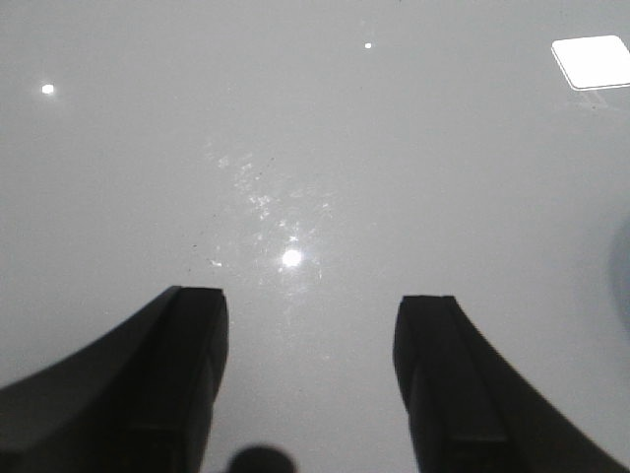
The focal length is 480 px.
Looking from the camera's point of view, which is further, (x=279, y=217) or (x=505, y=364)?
(x=279, y=217)

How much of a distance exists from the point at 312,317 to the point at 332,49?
0.939 feet

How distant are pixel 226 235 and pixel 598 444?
269mm

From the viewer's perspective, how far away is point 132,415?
0.256 feet

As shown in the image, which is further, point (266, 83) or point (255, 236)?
point (266, 83)

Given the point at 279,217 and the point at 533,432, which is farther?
the point at 279,217

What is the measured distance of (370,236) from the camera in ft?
1.17

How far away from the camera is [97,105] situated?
1.514 feet

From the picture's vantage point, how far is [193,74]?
47.9cm

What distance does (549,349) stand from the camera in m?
0.30

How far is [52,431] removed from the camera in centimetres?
6.3

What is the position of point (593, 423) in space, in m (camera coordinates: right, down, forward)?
(0.157, 0.118, 0.275)

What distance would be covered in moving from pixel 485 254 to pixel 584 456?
286 mm

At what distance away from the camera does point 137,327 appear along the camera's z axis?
9.3 centimetres

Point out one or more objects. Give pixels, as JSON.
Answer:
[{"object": "plate", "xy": [624, 266]}]

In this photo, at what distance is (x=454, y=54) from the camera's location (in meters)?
0.47

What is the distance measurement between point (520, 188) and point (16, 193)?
0.41 m

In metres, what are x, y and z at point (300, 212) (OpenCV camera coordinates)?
(-0.012, -0.002, 0.374)
